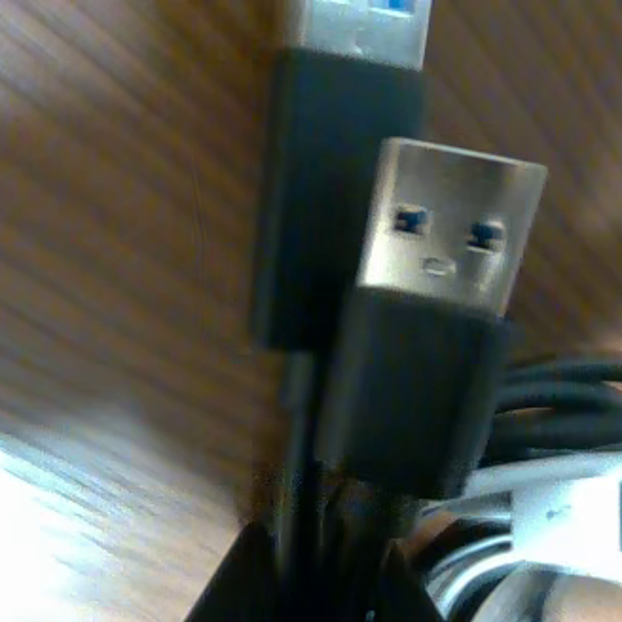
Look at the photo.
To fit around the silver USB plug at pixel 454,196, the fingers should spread 1.5 centimeters.
